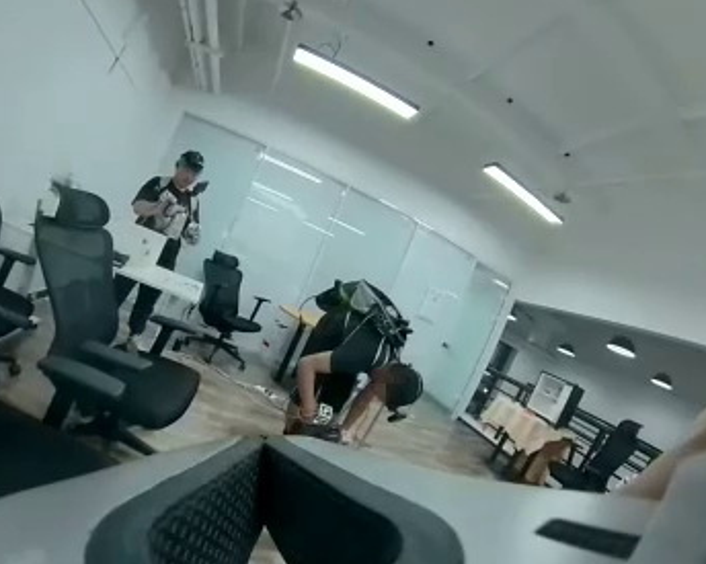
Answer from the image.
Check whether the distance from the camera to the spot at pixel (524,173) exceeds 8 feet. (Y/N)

Y

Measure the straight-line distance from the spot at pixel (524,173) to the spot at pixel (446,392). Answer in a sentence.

In the real scene, the spot at pixel (524,173) and the spot at pixel (446,392) are separated by 11 feet, point to point.

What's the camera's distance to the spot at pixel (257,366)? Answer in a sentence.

As far as I can tell, the spot at pixel (257,366) is 10 feet from the camera.

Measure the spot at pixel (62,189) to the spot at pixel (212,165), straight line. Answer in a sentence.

The distance of the spot at pixel (62,189) from the spot at pixel (212,165) is about 9 feet.

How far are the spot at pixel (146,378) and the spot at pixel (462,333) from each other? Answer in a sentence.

The distance of the spot at pixel (146,378) from the spot at pixel (462,333) is about 15 feet.

